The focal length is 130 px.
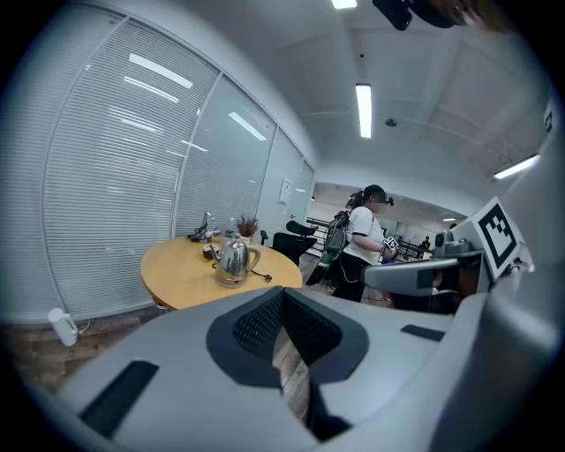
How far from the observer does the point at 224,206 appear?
1.396m

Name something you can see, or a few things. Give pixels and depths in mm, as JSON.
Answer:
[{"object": "kettle", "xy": [234, 260], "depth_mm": 549}]

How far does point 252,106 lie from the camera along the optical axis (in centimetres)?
129.4

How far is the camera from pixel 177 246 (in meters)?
0.760

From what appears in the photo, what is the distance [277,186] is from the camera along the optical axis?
7.213ft

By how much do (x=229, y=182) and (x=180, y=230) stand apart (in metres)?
0.714

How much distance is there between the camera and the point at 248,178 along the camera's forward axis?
1.597 metres

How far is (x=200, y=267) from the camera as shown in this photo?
61.9cm

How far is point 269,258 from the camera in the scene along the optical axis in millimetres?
996

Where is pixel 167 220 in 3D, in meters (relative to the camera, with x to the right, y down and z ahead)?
(-0.962, -0.037, 0.913)

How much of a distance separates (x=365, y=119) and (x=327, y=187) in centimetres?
240.8

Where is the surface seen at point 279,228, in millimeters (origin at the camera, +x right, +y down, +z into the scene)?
(-59, 68, 2580)

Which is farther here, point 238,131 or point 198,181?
point 238,131

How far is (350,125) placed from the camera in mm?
2822

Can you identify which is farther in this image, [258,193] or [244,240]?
[258,193]

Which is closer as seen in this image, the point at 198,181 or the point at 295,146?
the point at 198,181

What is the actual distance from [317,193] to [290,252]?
10.017 feet

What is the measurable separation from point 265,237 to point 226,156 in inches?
43.29
